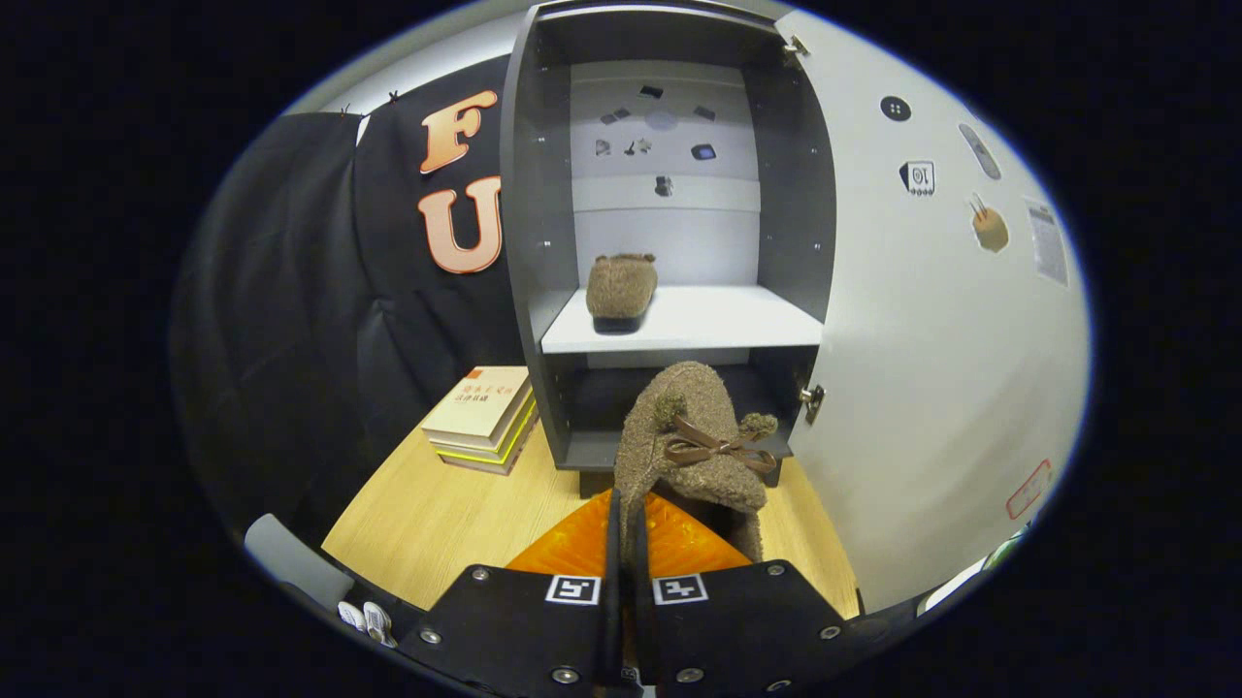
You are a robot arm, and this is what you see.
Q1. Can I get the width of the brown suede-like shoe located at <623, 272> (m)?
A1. 0.070 metres

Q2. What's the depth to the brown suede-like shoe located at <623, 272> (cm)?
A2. 30.7 centimetres

